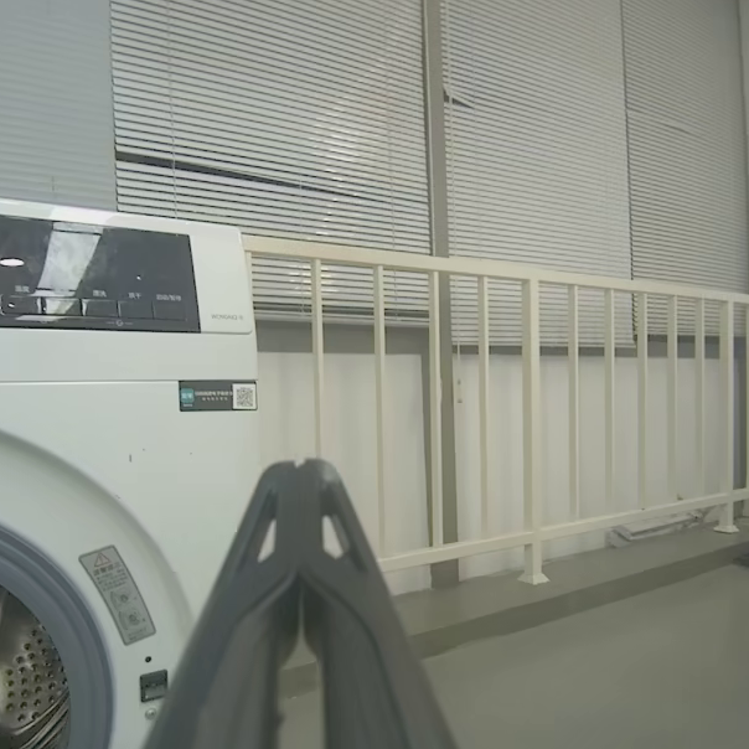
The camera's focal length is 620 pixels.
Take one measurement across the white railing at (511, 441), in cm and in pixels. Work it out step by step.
True span ≈ 77.6 cm
Edge pixels: (500, 550), (530, 265)
Span in the image = √((530 - 500)² + (550 - 265)²) = 287 px
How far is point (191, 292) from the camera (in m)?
0.478
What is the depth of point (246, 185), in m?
1.416
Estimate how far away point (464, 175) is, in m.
1.729
